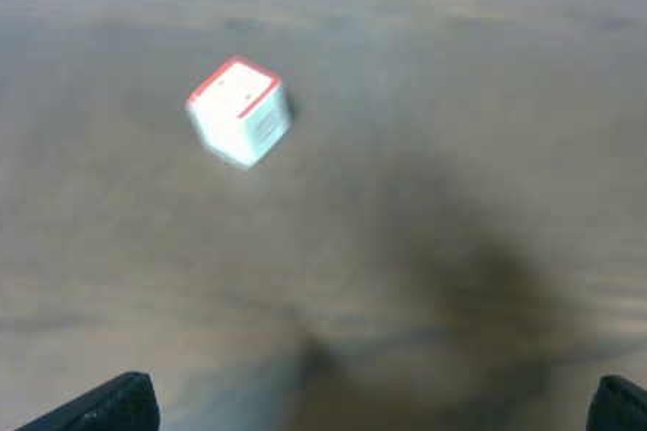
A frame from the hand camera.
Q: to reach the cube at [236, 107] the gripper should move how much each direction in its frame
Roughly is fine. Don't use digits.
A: Left by six centimetres, then up by three centimetres, then forward by fourteen centimetres
